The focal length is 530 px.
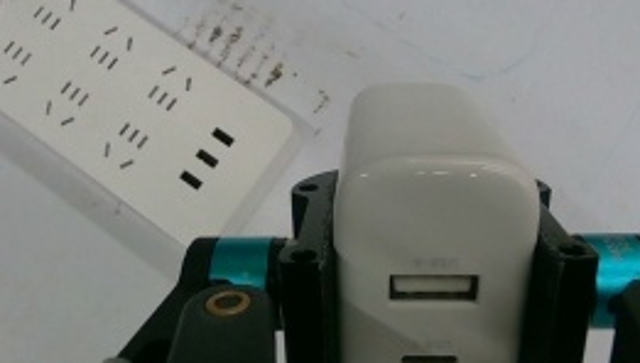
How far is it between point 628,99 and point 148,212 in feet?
0.913

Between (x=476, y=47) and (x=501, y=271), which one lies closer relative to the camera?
(x=501, y=271)

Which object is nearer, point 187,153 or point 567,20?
point 187,153

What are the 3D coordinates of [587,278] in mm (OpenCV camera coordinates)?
(39, 14, 75)

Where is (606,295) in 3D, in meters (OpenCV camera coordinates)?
(0.044, 0.018, 0.079)

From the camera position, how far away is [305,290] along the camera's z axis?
7.9cm

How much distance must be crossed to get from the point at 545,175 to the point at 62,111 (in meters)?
0.271

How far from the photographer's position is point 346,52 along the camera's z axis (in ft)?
1.053

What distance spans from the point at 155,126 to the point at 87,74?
0.050 m

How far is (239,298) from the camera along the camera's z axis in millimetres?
74

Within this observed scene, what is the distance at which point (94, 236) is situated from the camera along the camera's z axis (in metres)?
0.315

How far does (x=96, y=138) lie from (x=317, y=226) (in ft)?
0.786

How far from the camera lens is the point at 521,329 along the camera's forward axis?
0.086 metres

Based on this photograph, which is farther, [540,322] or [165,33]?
[165,33]

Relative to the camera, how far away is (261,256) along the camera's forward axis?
8.7 cm

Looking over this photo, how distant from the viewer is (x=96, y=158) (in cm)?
29.3

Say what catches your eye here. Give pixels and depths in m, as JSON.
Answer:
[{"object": "white charger", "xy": [430, 283], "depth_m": 0.085}]

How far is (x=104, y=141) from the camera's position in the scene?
0.965 feet
